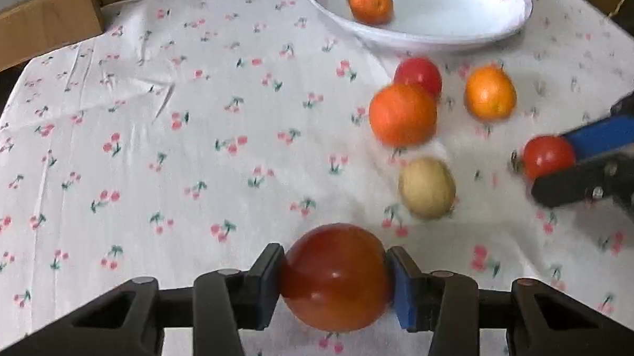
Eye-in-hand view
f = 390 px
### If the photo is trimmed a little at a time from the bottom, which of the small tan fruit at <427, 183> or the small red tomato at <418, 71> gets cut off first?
The small tan fruit

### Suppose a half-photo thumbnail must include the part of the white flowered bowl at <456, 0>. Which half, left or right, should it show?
Right

